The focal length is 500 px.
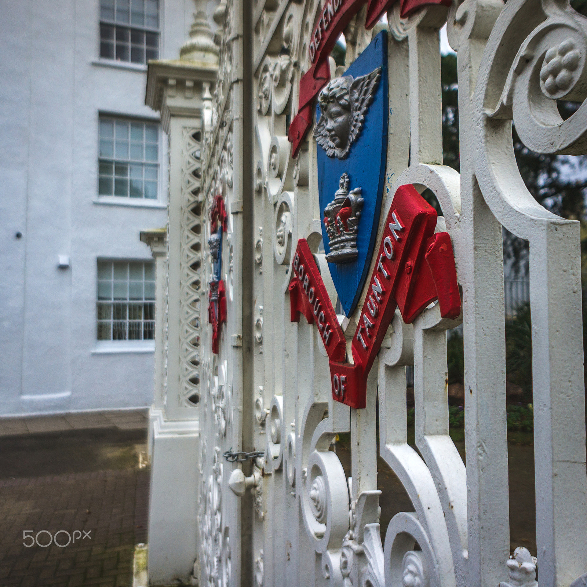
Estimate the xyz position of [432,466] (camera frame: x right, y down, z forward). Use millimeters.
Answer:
(201, 251, 720)

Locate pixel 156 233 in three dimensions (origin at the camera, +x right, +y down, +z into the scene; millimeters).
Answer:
(-1728, -756, 6277)

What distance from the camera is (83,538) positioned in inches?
183

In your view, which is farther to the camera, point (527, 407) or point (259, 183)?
point (527, 407)

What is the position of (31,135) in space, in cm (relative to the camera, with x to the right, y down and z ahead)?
(-525, -317, 998)

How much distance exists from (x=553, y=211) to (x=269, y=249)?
12.5ft

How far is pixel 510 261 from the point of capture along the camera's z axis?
578 centimetres

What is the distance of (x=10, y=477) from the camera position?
620 centimetres

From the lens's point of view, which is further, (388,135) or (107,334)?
(107,334)

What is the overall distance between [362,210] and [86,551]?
470cm

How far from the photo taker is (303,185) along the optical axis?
1282mm

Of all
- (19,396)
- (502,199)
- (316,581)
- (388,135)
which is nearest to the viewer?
(502,199)

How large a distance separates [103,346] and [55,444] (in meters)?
3.10

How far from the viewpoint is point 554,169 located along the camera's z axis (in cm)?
439

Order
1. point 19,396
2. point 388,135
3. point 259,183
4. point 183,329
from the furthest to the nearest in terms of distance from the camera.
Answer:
1. point 19,396
2. point 183,329
3. point 259,183
4. point 388,135

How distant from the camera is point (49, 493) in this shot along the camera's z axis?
567 cm

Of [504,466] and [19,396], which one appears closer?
[504,466]

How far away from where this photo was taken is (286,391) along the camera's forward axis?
1.39 m

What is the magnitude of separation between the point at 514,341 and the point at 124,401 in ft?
25.1

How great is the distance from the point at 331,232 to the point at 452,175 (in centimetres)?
31

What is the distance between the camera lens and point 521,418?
19.2ft

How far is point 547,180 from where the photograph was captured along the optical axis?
14.7 ft

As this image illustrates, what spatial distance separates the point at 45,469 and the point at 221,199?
18.8ft
